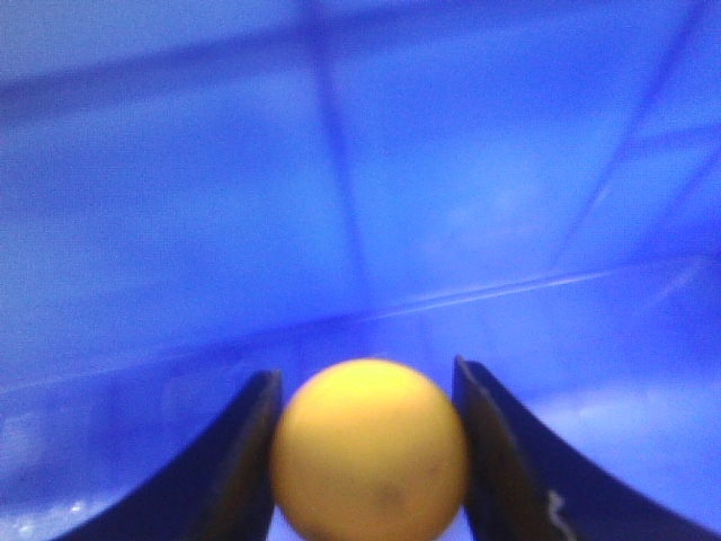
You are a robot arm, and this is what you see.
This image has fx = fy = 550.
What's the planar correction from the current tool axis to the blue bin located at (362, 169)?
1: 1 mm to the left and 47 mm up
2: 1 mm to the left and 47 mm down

1

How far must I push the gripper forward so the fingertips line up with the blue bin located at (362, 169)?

19 mm

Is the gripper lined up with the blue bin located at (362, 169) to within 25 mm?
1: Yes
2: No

2

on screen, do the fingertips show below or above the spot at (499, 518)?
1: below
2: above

2

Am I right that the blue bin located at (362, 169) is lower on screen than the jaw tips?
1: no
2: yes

1

